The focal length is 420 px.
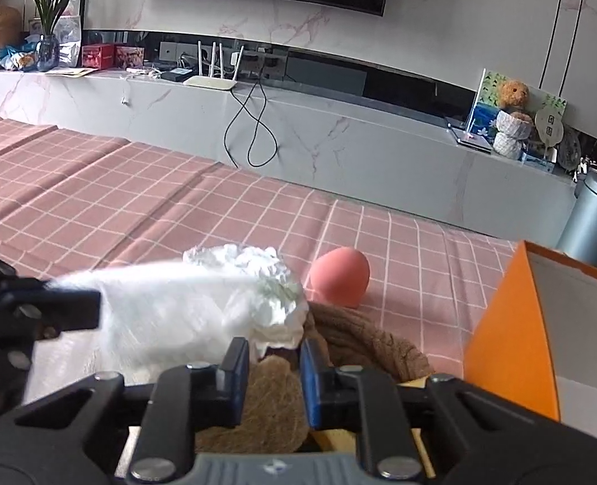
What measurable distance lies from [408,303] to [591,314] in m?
0.178

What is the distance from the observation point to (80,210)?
1.461ft

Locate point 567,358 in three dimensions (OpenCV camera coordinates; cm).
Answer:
(24.6, 10.4, 31.6)

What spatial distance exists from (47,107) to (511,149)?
2.056 m

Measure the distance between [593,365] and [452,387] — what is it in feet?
1.097

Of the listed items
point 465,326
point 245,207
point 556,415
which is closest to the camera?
point 556,415

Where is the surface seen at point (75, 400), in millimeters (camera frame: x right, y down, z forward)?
(-46, 32, 73)

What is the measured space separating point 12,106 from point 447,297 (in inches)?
87.83

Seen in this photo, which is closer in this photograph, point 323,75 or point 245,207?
point 245,207

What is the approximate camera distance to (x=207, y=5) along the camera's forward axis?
1.583 meters

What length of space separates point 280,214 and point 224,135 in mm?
1173

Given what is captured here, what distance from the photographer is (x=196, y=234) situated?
438 millimetres

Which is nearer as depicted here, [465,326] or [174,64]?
[465,326]

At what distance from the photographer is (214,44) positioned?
158.6cm

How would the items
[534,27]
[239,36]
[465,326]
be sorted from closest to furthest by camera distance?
1. [465,326]
2. [534,27]
3. [239,36]

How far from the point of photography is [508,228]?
149.2 centimetres

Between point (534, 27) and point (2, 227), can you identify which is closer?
point (2, 227)

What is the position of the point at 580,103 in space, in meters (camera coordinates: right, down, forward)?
(1.182, -0.580, 1.394)

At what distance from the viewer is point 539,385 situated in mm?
174

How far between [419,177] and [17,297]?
1.491 meters

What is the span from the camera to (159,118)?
1602 millimetres

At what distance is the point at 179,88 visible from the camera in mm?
1525

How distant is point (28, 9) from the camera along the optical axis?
171.0 centimetres
